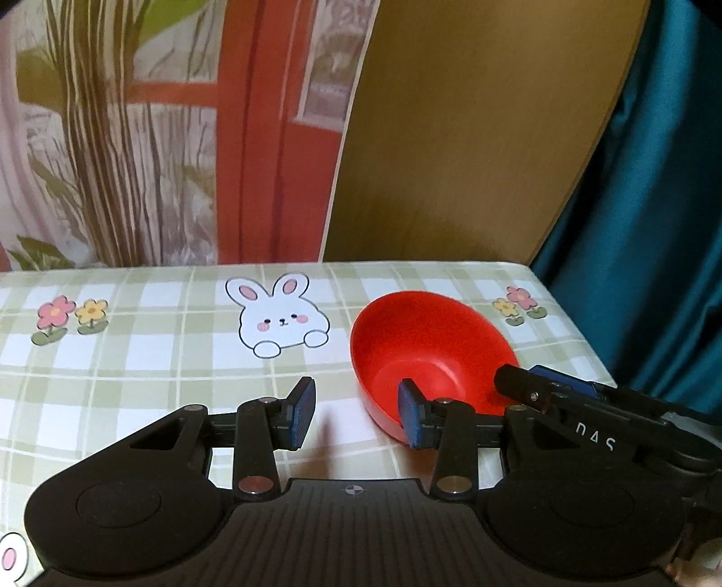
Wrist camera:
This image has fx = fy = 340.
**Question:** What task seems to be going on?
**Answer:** Handling a red bowl

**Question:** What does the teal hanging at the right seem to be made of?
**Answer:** Fabric

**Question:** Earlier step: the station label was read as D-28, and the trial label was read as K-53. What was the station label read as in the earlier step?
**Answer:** D-28

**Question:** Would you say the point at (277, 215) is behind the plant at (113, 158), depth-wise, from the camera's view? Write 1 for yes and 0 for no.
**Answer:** 1

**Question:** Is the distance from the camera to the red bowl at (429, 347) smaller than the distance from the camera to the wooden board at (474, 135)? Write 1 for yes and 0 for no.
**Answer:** 1

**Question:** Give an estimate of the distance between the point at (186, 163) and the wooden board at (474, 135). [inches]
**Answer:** around 9.6 inches

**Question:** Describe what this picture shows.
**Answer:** A black gripper is in front of a tipped red bowl on a checked tablecloth printed with a bunny and flowers, with a patterned backdrop, a brown panel and a teal curtain behind.

